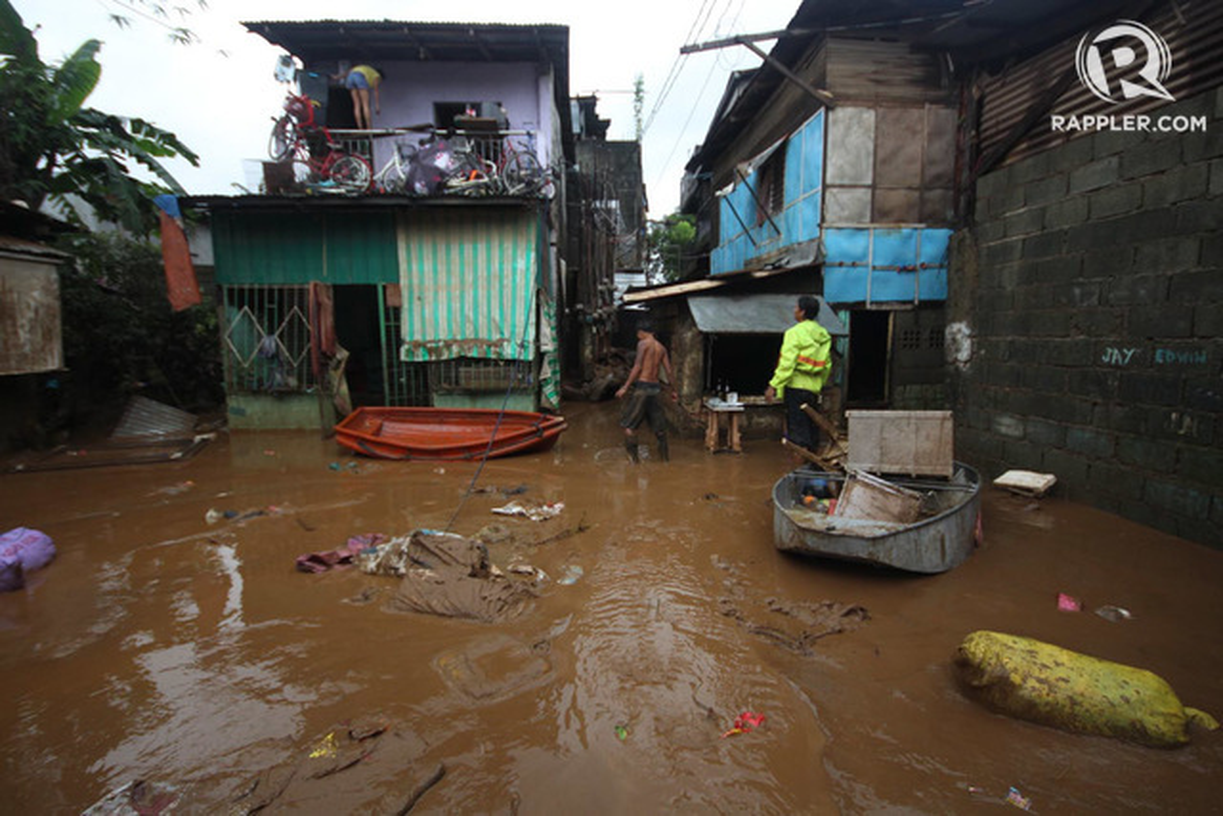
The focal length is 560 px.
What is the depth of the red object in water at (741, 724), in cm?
274.5
